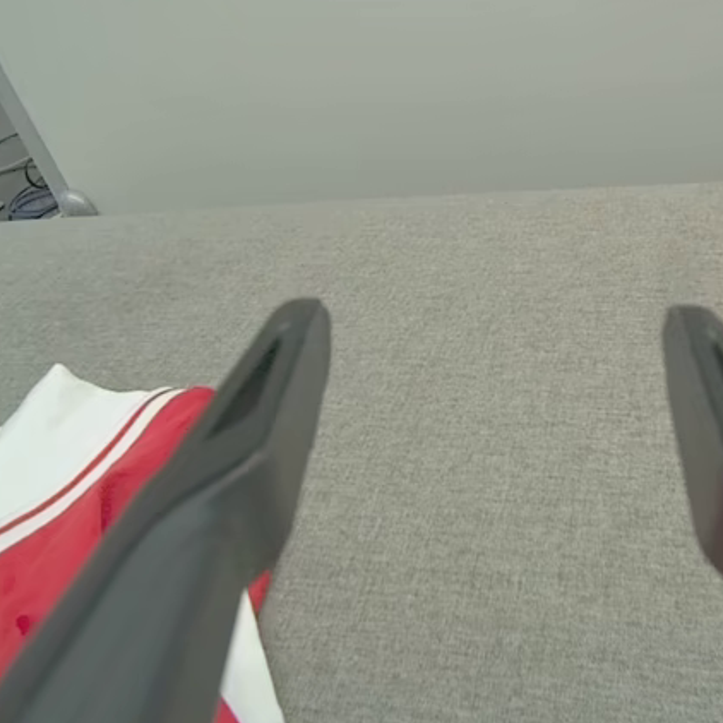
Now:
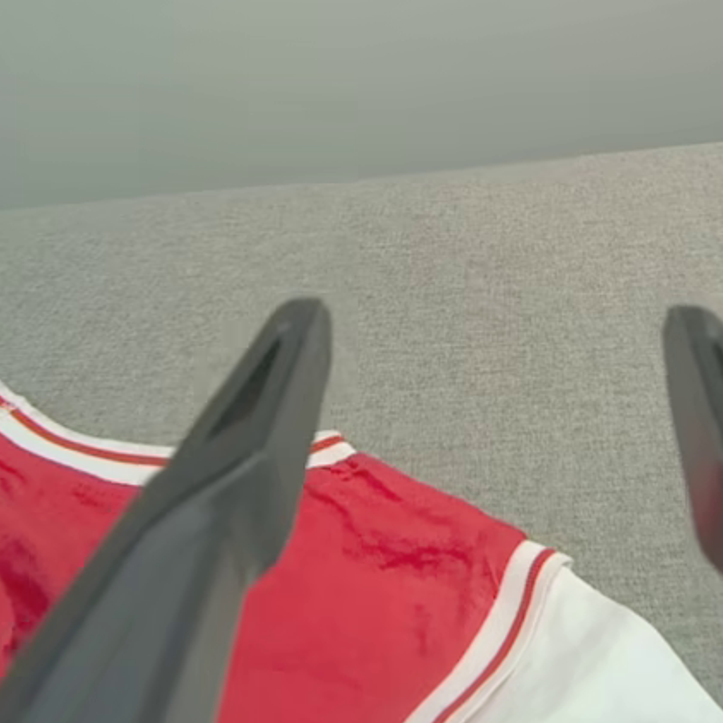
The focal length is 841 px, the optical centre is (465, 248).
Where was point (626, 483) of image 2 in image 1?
out of view
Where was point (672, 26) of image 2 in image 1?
out of view
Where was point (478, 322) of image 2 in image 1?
out of view
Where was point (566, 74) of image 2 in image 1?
out of view
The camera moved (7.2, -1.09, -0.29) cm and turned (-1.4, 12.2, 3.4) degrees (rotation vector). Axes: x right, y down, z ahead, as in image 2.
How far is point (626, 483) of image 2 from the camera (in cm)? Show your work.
Same point in image 1: out of view, so can't triangulate
Depth by eye ≈ 27.4 cm
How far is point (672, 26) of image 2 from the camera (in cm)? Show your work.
Same point in image 1: out of view, so can't triangulate
Depth by eye ≈ 60.9 cm
